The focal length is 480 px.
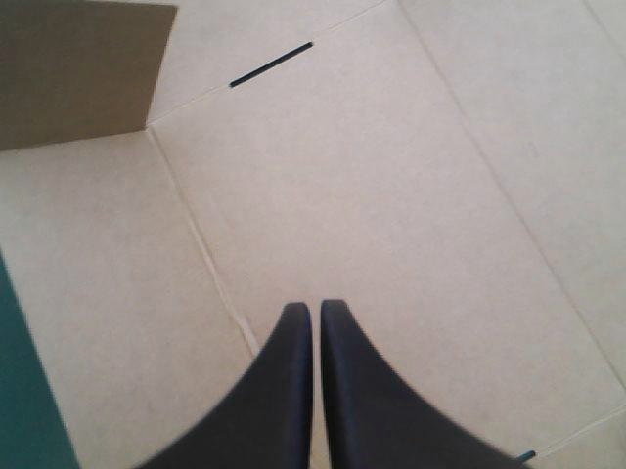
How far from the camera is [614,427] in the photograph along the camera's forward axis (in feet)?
0.895

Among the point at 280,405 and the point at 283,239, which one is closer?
the point at 280,405

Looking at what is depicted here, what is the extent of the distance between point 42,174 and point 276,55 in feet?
0.558

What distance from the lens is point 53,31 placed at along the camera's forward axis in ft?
0.734

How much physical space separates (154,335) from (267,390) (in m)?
0.241

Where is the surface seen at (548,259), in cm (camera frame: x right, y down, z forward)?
(14.2, 2.9, 29.1)

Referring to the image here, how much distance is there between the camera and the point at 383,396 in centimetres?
7.6

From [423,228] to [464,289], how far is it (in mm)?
44

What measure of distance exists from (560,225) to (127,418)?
0.283 m

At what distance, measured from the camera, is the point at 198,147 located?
317mm

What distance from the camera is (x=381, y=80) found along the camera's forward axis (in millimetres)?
317

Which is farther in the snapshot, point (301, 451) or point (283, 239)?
point (283, 239)

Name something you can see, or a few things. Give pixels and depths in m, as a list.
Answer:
- flat brown cardboard box [391, 194]: 0.303 m

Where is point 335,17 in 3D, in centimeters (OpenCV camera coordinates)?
(1.8, -13.1, 32.7)

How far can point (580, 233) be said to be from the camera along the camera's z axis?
0.959 feet

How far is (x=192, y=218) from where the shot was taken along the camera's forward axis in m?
0.309

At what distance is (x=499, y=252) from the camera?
0.293 metres
